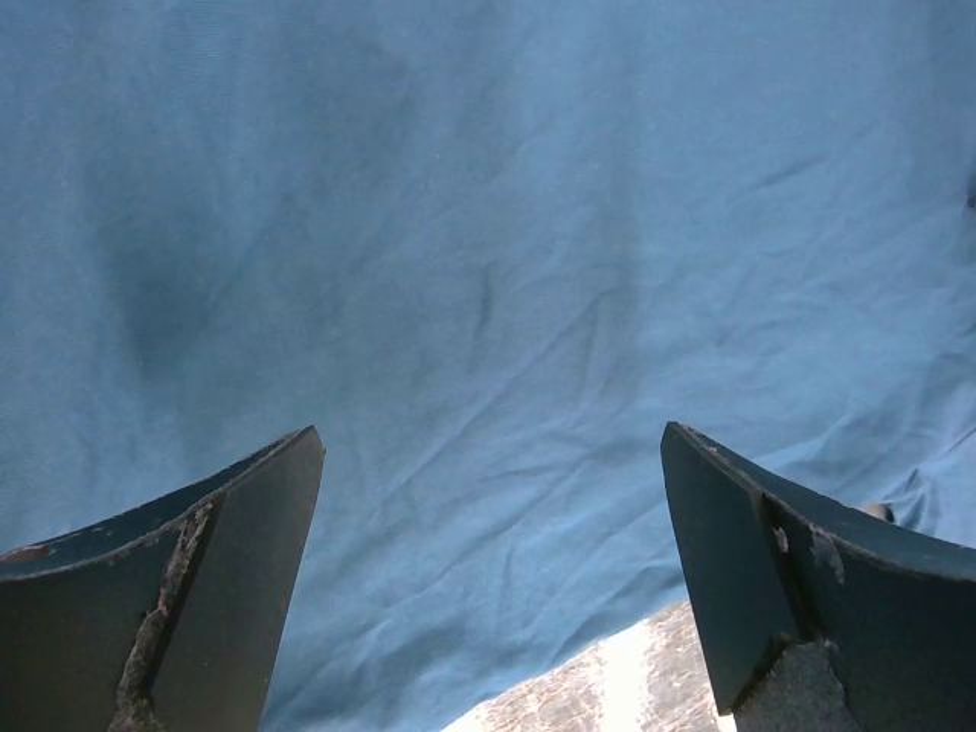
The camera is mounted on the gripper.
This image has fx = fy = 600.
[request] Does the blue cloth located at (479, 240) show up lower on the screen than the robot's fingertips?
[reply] No.
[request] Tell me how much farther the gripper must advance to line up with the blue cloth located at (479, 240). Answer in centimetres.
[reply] 7.0 centimetres.
